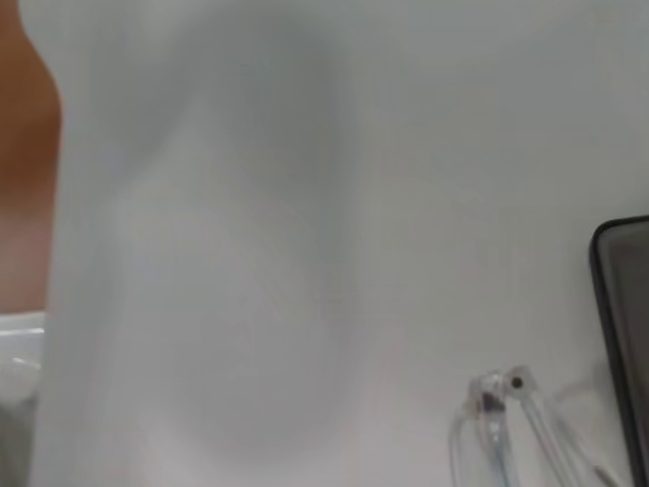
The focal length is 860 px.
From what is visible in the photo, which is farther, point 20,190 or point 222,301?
point 20,190

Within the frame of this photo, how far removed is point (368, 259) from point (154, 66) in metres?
0.121

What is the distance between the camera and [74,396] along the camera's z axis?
0.318 meters

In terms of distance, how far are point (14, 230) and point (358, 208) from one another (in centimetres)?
108.7

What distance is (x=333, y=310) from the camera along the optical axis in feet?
1.014

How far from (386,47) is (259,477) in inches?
6.61

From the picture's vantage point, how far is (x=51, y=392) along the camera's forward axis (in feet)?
1.051

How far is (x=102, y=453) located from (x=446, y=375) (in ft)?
0.410

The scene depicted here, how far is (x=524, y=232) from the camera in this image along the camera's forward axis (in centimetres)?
30.4

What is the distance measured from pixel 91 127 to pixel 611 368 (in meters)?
0.216

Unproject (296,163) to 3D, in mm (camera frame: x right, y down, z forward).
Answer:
(-11, -30, 327)

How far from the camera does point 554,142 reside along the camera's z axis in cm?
31.2

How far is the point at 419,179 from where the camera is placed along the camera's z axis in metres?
0.317

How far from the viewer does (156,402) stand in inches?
12.27

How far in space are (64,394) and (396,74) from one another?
0.173 meters

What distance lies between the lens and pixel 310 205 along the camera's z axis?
0.322 m

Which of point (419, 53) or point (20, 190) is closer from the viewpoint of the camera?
point (419, 53)

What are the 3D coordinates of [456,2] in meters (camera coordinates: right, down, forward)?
(0.052, -0.095, 0.335)

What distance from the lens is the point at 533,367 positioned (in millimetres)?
292

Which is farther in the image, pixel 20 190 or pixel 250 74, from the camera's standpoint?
pixel 20 190

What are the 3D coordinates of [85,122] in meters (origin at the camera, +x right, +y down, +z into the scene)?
(-0.096, -0.049, 0.348)
